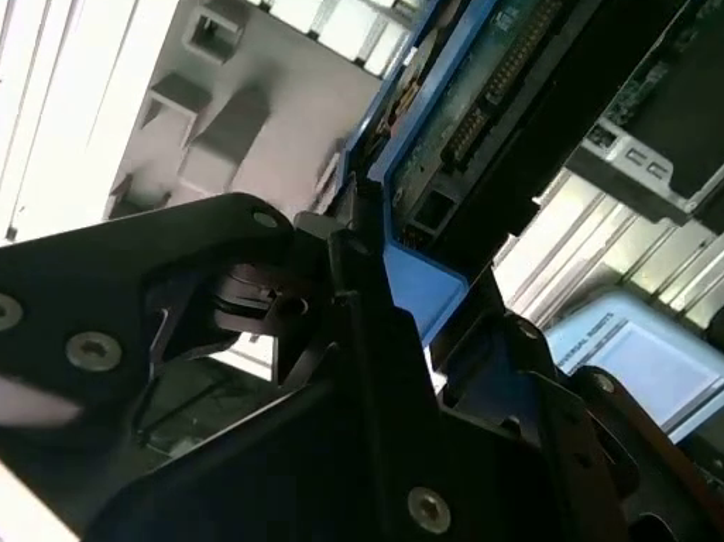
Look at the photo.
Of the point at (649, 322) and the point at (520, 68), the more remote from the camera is the point at (649, 322).
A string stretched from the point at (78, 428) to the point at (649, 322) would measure 544mm.
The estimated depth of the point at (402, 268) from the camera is 121mm.
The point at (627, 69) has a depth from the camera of 107mm.
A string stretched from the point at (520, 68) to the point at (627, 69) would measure 21mm.
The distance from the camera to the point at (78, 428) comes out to 63mm.
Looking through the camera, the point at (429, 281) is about 122mm away.
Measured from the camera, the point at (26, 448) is 63mm away.
